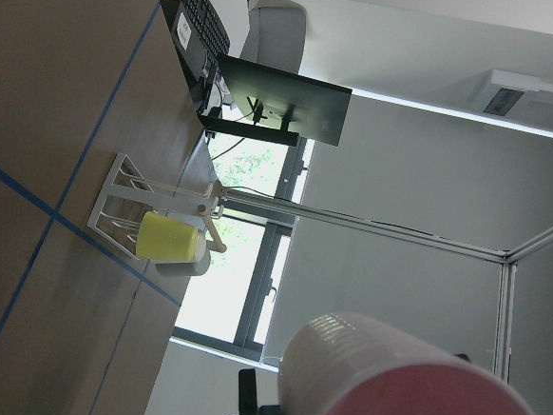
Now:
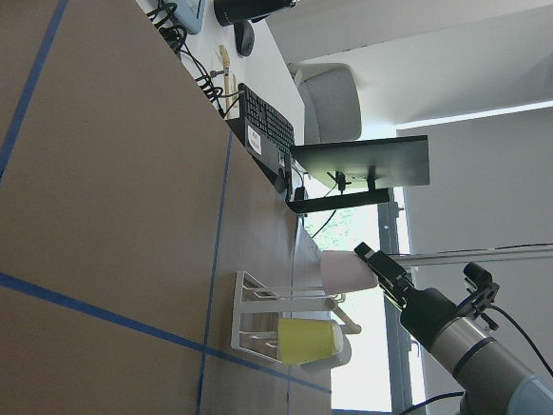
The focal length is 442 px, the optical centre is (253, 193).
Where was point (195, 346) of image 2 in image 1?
[45, 209]
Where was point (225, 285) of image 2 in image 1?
[100, 161]
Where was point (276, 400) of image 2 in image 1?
[121, 293]
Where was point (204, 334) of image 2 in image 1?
[59, 200]
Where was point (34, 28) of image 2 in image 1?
out of view
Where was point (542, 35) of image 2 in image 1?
[482, 51]
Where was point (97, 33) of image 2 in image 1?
out of view
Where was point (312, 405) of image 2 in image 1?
[157, 310]
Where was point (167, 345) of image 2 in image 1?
[10, 194]
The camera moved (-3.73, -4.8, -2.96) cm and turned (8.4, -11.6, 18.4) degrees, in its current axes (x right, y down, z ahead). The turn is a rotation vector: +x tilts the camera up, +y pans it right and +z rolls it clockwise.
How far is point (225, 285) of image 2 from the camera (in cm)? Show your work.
In image 1: (100, 161)
Lens distortion: small
Corrected for the turn = (100, 161) rotated by (-8.4, 11.6, -18.4) degrees = (201, 259)
Shift in y = 259 - 285 = -26 px
Pixels from centre = 259 - 193 = 66 px
Depth = (focal length * move down - pixels from centre * move ahead) / shift = (442 * (-4.8) - 66 * (-2.96)) / (-26) = (-2121.6 - (-195.36)) / (-26) = -1926.24 / (-26) = 74.1 cm
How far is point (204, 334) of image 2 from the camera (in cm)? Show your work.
In image 1: (59, 200)
Lens distortion: small
Corrected for the turn = (59, 200) rotated by (-8.4, 11.6, -18.4) degrees = (175, 307)
Shift in x = 175 - 204 = -29 px
Pixels from centre = 175 - 253 = -78 px
Depth = (focal length * move right - pixels from centre * move ahead) / shift = (442 * (-3.73) - (-78) * (-2.96)) / (-29) = (-1648.66 - 230.88) / (-29) = -1879.54 / (-29) = 64.8 cm
